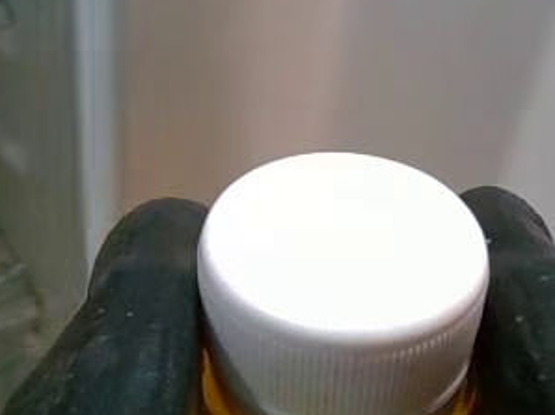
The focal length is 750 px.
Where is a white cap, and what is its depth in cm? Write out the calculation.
Position in the image: (345, 263)
Endpoints: (200, 276), (474, 337)
Apparent span = √((474 - 200)² + (337 - 276)²) = 281 px
Actual span ≈ 2.6 cm
Depth = focal length × actual span / apparent span = 750 × 2.6 / 281 = 6.9 cm
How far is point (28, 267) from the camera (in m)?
0.424
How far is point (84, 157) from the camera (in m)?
0.312
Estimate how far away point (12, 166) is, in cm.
40.2
